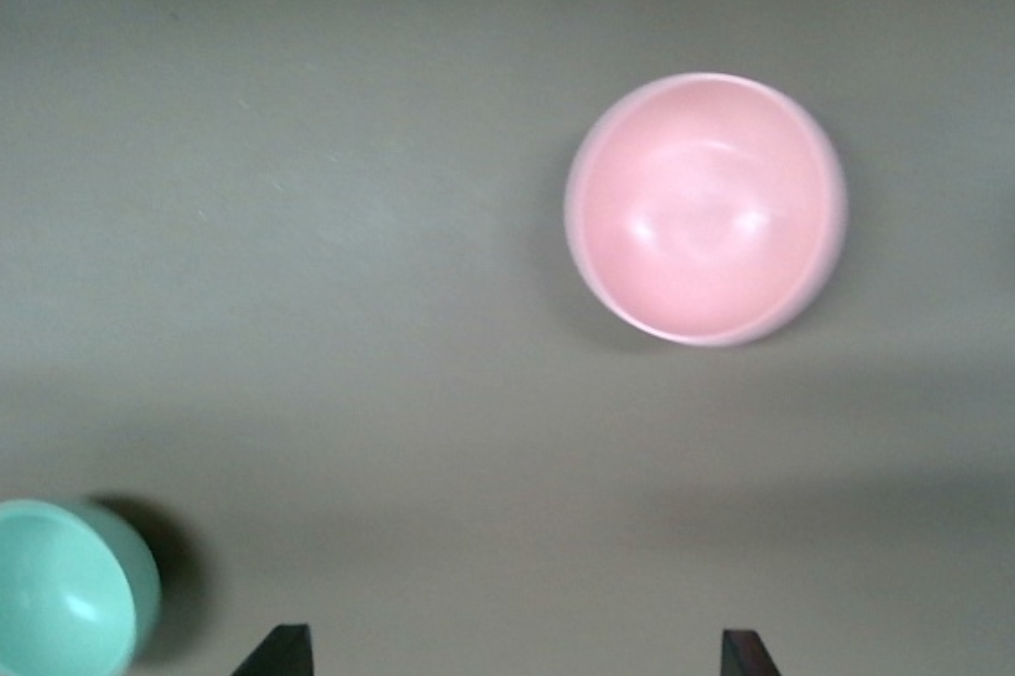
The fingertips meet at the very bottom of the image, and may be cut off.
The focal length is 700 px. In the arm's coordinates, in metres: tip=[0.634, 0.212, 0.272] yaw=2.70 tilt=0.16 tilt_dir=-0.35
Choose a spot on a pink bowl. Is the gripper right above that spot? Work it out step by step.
Pink bowl: pixel (705, 183)
Going straight down, the gripper lands at: (616, 430)
Error right in the picture ~ 0.052 m
Error up in the picture ~ 0.145 m
Picture right, in the arm's axes = (cos(yaw), sin(yaw)) = (cos(2.70), sin(2.70)) = (-0.904, 0.427)
Picture up, in the arm's axes = (-sin(yaw), cos(yaw)) = (-0.427, -0.904)
Move = error right * picture right + error up * picture up = 0.052 * (-0.904, 0.427) + 0.145 * (-0.427, -0.904) = (-0.109, -0.109) m
Goal = tip + move = (0.634, 0.212) + (-0.109, -0.109) = (0.525, 0.103) m
Distance to move = sqrt((-0.109)**2 + (-0.109)**2) = 0.154 m
Lined up (within 0.02 m)? 0.154 >= 0.02, so no
